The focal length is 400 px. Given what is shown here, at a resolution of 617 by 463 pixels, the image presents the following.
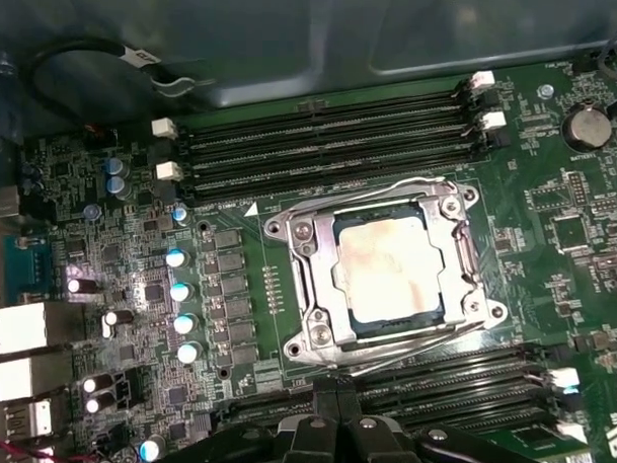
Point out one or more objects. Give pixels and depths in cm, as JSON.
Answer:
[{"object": "cpu", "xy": [392, 266], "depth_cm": 17.8}, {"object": "square metal socket", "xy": [311, 297], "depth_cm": 17.7}]

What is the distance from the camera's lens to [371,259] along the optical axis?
178 mm

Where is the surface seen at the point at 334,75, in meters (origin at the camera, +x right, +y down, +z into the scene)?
(0.012, -0.073, 0.189)

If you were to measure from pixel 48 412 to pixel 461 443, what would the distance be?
15.3cm

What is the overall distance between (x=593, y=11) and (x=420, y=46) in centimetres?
7.6

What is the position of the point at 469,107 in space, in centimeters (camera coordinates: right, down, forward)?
(7.5, -5.8, 18.8)

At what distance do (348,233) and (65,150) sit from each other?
140 mm

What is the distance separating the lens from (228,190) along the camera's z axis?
0.187 m

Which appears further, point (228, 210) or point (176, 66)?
point (228, 210)

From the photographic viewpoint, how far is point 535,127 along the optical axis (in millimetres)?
200

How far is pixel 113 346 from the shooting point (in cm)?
17.5

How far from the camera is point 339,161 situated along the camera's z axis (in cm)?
19.3

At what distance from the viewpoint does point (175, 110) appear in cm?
19.3

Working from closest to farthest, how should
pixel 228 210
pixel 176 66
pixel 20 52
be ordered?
pixel 20 52, pixel 176 66, pixel 228 210

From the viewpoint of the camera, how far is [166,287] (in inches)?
7.12

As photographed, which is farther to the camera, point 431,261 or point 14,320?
point 431,261

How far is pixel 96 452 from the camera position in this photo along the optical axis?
15.2 centimetres

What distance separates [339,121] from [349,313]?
0.092 m
